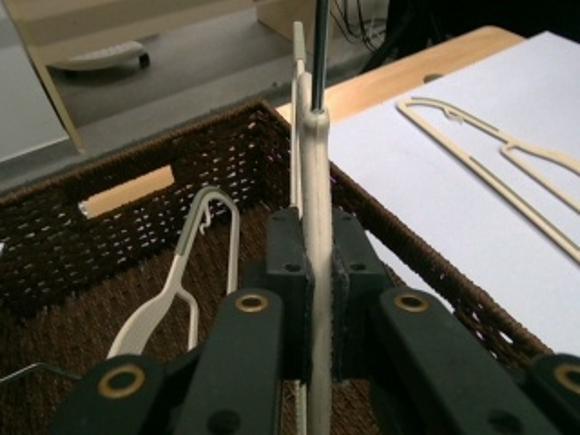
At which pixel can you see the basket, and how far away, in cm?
20,245, 28 centimetres
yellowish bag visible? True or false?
False.
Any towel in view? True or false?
False.
